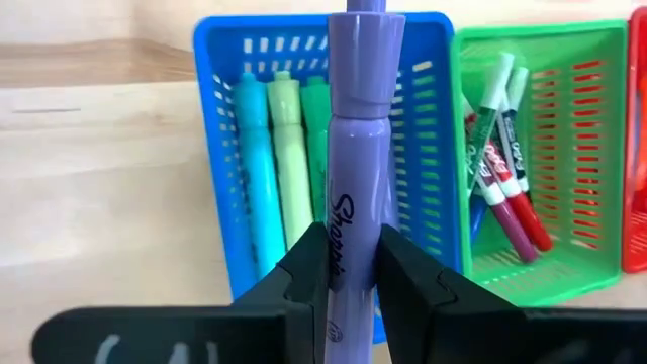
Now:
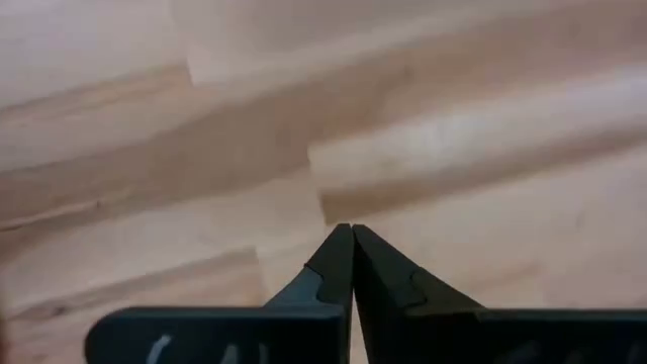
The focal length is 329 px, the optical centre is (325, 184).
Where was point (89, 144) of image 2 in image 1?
out of view
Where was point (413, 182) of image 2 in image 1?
out of view
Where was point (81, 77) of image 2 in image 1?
out of view
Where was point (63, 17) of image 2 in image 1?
out of view
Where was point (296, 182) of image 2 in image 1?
out of view
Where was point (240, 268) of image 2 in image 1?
out of view
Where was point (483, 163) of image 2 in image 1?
out of view
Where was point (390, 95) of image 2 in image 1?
out of view
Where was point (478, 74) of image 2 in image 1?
out of view
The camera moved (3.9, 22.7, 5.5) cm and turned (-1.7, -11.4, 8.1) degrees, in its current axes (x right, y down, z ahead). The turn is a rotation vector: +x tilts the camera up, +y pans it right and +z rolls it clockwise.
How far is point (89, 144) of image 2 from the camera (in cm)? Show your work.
Match in image 1: out of view, so can't triangulate
Estimated depth ~ 16.2 cm
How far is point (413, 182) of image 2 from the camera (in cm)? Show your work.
Match in image 1: out of view, so can't triangulate
Estimated depth ~ 17.7 cm
